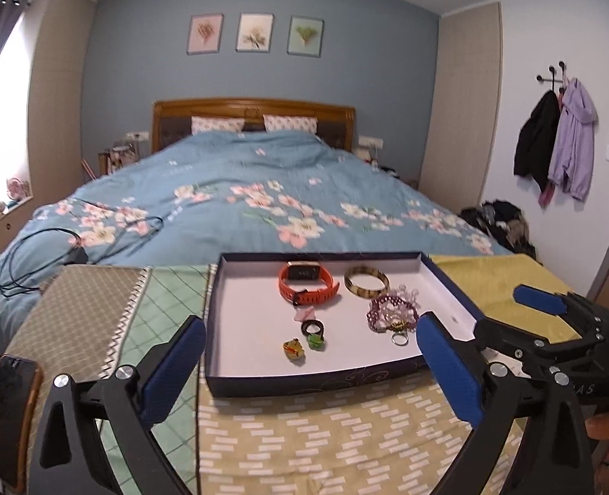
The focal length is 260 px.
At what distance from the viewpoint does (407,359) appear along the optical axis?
198 millimetres

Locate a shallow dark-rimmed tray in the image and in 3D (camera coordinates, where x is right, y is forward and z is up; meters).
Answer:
(308, 383), at (0.002, 0.186, -0.106)

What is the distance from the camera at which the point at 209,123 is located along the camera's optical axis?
1837mm

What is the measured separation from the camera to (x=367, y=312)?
0.915ft

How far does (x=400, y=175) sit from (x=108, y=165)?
2859 mm

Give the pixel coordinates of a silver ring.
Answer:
(398,340)

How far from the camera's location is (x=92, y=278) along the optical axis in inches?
10.87

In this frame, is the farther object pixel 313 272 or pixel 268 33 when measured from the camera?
pixel 268 33

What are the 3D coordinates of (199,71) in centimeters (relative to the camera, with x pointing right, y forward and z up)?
(-93.3, 178.9, 152.9)

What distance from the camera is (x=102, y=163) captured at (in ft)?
5.648

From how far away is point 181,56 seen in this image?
5.489 feet

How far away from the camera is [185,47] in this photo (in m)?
1.641

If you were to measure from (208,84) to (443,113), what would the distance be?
7.323 ft

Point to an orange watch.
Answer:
(305, 287)

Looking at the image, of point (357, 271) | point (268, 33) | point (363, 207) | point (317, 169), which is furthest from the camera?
point (268, 33)

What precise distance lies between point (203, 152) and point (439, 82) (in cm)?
236.5

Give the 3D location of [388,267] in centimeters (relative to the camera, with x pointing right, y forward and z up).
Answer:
(12.5, 37.7, -3.0)

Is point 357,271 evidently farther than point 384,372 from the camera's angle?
Yes

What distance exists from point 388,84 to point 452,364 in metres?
2.694

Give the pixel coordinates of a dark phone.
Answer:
(8, 405)

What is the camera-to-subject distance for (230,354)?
224 millimetres

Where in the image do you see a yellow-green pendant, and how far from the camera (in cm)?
(294, 349), 22.9 cm

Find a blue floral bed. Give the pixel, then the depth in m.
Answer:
(243, 189), 0.804 m
